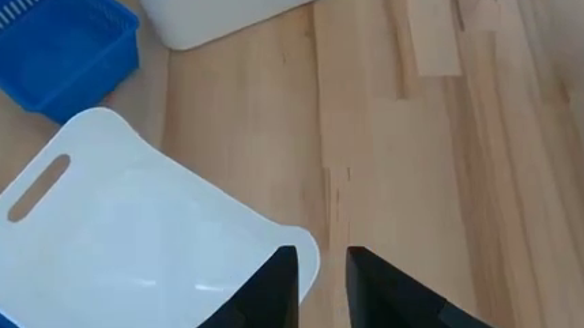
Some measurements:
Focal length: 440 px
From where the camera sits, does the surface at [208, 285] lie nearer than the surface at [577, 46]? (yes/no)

yes

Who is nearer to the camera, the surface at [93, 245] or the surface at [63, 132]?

surface at [63, 132]

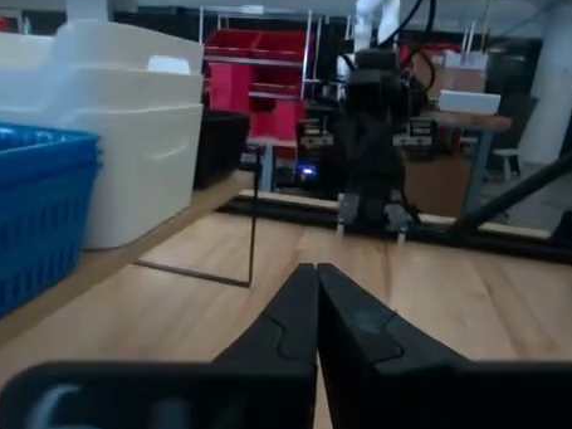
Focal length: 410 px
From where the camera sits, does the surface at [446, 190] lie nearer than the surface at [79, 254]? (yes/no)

no

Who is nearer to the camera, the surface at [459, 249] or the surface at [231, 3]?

surface at [459, 249]

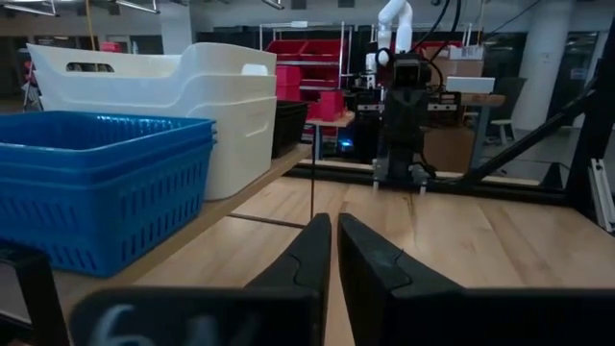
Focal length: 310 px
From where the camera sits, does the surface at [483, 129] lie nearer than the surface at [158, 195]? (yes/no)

no

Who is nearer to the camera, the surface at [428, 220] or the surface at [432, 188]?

surface at [428, 220]

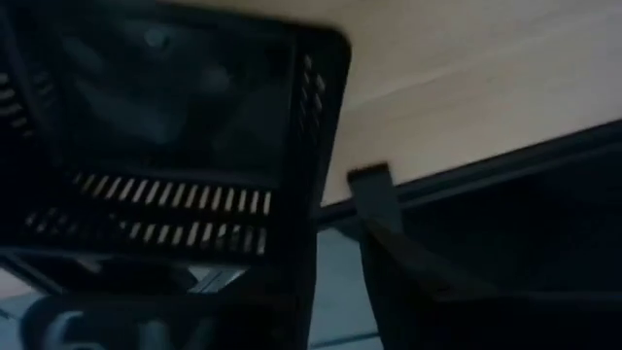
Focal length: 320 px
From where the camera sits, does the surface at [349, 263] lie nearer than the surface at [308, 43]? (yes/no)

no

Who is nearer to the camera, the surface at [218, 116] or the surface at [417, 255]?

surface at [417, 255]

